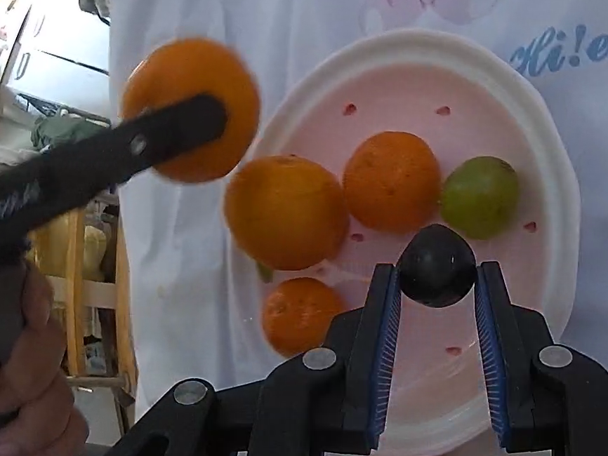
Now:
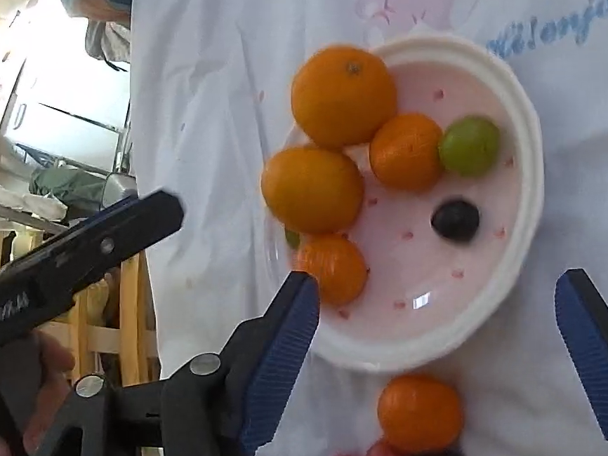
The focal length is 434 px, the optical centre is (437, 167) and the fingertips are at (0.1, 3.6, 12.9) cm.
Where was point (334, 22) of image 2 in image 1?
out of view
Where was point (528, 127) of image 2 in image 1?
[560, 182]
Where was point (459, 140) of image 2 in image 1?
[465, 189]
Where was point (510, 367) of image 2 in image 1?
out of view
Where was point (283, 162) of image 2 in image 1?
[249, 176]
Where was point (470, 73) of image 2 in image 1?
[487, 93]
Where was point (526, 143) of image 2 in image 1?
[556, 204]
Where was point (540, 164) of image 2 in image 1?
[574, 235]
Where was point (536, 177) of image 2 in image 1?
[567, 251]
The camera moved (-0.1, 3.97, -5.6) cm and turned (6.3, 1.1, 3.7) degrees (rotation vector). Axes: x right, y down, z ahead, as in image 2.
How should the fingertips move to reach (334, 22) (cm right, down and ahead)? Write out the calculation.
In image 1: out of view, so can't triangulate
Depth ≈ 32.6 cm
Right of the camera ≈ -8.2 cm
Down from the camera ≈ -11.6 cm
Offset = (right, down, depth) - fingertips = (-8.2, -11.6, 32.6) - (0.1, 3.6, 12.9) = (-8.3, -15.2, 19.7) cm
Would the fingertips close on that exact spot? no
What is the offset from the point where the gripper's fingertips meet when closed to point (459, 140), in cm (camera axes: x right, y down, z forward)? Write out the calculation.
In image 1: (465, 189)
Lens distortion: small
With the camera's turn undone = (465, 189) rotated by (-6.3, -1.1, -3.7) degrees = (460, 236)
Disparity in y = 236 - 140 = 96 px
Pixels from centre = 236 - 167 = 69 px
Depth = (focal length × move down - pixels from centre × move ahead) / disparity = (434 × 3.97 - 69 × (-5.6)) / 96 = (1722.98 - (-386.4)) / 96 = 2109.38 / 96 = 22.0 cm
Right of the camera = (x - centre x) × depth / focal length = (459 - 437) × 22.0 / 434 = 1.1 cm
Down from the camera = (y - centre y) × depth / focal length = (140 - 167) × 22.0 / 434 = -1.4 cm
Offset = (right, down, depth) - fingertips = (1.1, -1.4, 22.0) - (0.1, 3.6, 12.9) = (1.0, -5.0, 9.1) cm
Would the fingertips close on that exact spot? no
